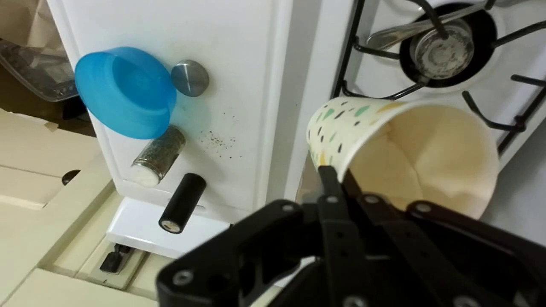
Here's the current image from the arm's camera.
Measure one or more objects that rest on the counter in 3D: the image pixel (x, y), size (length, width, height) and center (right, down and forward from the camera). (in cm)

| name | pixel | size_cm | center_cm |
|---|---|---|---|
| silver metal knob | [189, 77] | [4.1, 4.0, 1.7] | [-10.1, -9.3, 38.6] |
| blue plastic bowl | [127, 89] | [11.7, 11.3, 4.5] | [-18.0, -8.2, 40.0] |

